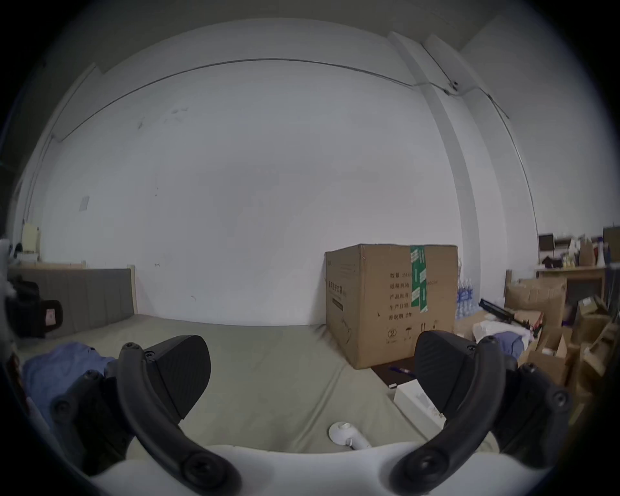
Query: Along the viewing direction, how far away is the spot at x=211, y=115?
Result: 1.21 metres
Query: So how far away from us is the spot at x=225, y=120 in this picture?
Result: 1.22 metres
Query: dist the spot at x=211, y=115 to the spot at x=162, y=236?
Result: 1.13 metres
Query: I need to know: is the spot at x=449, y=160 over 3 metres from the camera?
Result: No
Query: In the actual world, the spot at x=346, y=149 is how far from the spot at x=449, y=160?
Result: 1.36 metres
